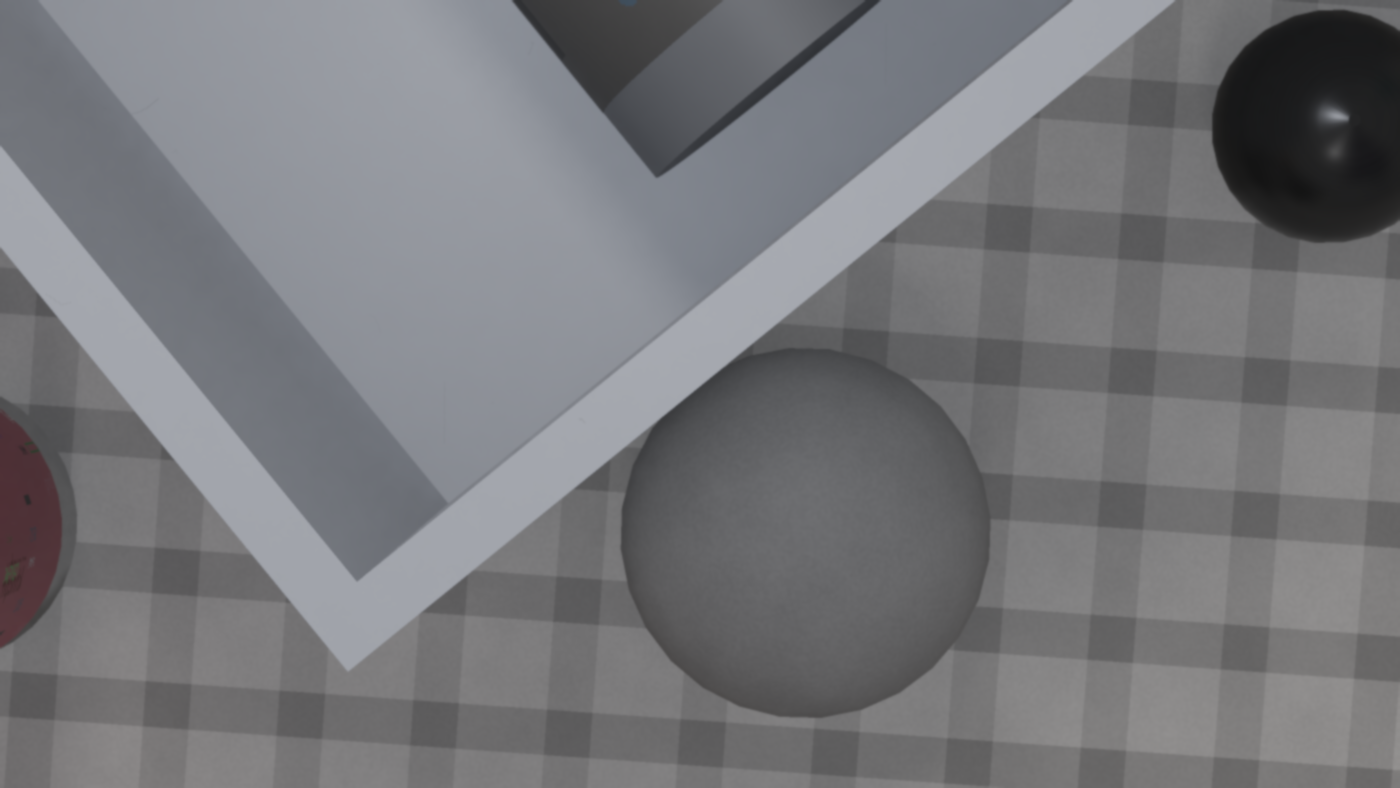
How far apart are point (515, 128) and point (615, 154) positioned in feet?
0.06

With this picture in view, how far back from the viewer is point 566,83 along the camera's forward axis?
59.3 cm

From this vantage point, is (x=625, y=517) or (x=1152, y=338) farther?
(x=1152, y=338)

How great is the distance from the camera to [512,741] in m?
0.60

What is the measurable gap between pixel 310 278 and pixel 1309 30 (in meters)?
0.19

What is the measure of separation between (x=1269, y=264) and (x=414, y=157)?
16.4 cm

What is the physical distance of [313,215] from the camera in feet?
1.95

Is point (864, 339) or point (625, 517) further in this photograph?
point (864, 339)

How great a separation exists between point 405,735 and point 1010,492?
0.409ft

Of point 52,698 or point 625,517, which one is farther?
point 52,698

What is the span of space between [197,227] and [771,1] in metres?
0.11

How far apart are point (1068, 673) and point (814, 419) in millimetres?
93

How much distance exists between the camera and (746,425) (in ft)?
1.77

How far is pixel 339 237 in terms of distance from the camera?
0.59 m

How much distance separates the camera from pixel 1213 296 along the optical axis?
0.60 m

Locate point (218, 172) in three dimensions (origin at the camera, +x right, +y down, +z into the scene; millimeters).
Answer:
(-91, -42, 593)

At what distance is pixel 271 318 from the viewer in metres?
0.56

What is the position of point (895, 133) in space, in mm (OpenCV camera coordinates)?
(37, -49, 594)

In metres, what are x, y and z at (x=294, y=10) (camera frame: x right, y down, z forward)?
(-0.077, -0.073, 0.592)

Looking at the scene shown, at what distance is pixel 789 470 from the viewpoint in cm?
53.4

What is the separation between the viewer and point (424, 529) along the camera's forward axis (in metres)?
0.43
